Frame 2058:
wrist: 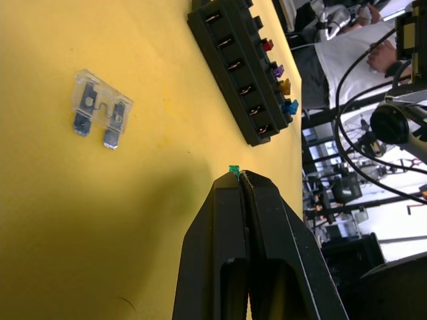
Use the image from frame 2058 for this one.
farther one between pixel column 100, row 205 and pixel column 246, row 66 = pixel column 246, row 66
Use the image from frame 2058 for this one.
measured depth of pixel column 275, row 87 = 174 mm
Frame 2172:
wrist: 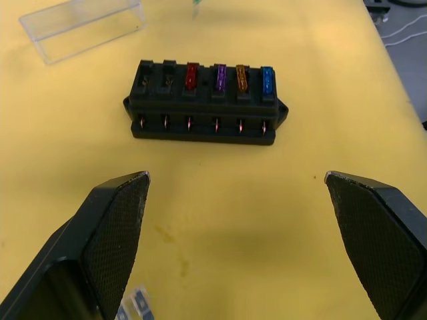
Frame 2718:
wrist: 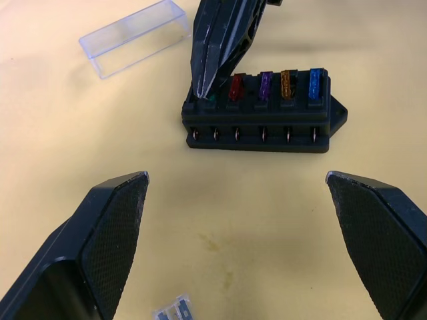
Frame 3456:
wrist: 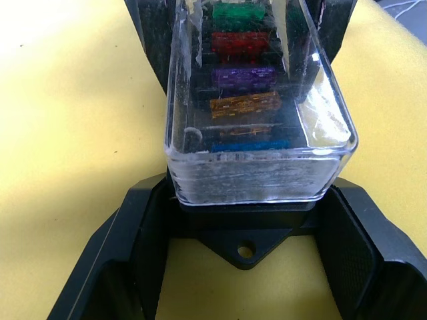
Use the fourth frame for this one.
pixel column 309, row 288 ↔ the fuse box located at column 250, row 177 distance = 46 mm
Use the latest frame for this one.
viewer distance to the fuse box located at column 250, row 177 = 60 mm
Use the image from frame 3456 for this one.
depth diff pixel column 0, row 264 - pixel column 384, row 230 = 29 mm
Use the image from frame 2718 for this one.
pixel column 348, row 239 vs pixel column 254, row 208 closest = pixel column 348, row 239
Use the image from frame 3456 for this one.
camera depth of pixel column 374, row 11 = 170 mm
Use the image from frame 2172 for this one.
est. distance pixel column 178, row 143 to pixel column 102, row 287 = 121 mm
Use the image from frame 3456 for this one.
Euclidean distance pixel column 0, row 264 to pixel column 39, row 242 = 13 mm
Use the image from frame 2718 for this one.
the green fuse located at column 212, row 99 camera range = 157 mm
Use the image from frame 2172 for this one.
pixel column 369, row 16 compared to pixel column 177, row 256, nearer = pixel column 177, row 256
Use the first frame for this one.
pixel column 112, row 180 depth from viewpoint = 81 mm
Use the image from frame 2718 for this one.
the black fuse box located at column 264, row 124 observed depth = 152 mm
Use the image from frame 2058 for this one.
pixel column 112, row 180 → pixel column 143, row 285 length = 33 mm
